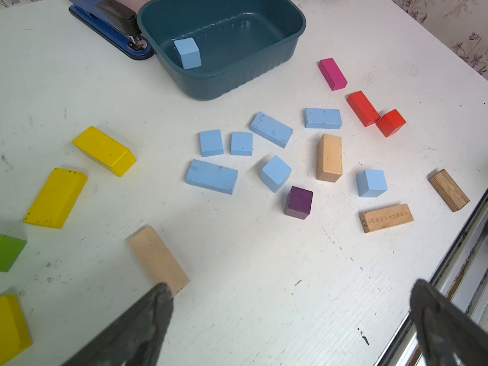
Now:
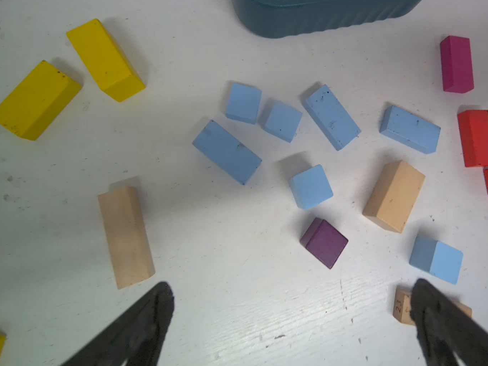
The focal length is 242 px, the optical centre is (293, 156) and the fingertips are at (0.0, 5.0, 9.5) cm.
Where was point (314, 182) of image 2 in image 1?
[276, 166]
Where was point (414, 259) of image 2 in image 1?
[360, 191]
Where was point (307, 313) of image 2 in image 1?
[310, 257]
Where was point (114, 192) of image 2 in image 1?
[140, 233]
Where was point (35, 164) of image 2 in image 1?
[67, 245]
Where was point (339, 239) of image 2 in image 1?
[306, 193]
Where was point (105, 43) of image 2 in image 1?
[103, 137]
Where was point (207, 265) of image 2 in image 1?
[227, 258]
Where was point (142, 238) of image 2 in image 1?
[172, 258]
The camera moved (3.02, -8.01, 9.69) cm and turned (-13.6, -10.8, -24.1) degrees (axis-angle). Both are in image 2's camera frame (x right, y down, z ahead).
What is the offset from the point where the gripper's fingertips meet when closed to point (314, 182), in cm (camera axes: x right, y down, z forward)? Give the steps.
Same point in image 1: (276, 166)
Lens distortion: small
Corrected for the turn = (276, 166) rotated by (13.6, 10.8, 24.1) degrees = (330, 111)
Disparity in y = 111 - 182 = -71 px
Pixels from centre = 111 - 156 = -45 px
Depth = (focal length * move down - pixels from centre * move ahead) / disparity = (242 * (-8.01) - (-45) * 9.69) / (-71) = (-1938.42 - (-436.05)) / (-71) = -1502.37 / (-71) = 21.2 cm
Right of the camera ≈ 1.8 cm
Down from the camera ≈ 2.1 cm
From the fingertips = (right, down, depth) - fingertips = (1.8, 2.1, 21.2) - (0.0, 5.0, 9.5) = (1.8, -2.9, 11.7) cm
Would closing now pinch that exact spot? no
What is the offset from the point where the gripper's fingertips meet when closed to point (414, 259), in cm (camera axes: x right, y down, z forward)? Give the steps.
Same point in image 1: (360, 191)
Lens distortion: small
Corrected for the turn = (360, 191) rotated by (13.6, 10.8, 24.1) degrees = (400, 171)
Disparity in y = 171 - 259 = -88 px
Pixels from centre = 171 - 156 = 15 px
Depth = (focal length * move down - pixels from centre * move ahead) / disparity = (242 * (-8.01) - 15 * 9.69) / (-88) = (-1938.42 - 145.35) / (-88) = -2083.77 / (-88) = 23.7 cm
Right of the camera ≈ 12.0 cm
Down from the camera ≈ 9.4 cm
From the fingertips = (right, down, depth) - fingertips = (12.0, 9.4, 23.7) - (0.0, 5.0, 9.5) = (12.0, 4.4, 14.2) cm
Would closing now pinch that exact spot? no
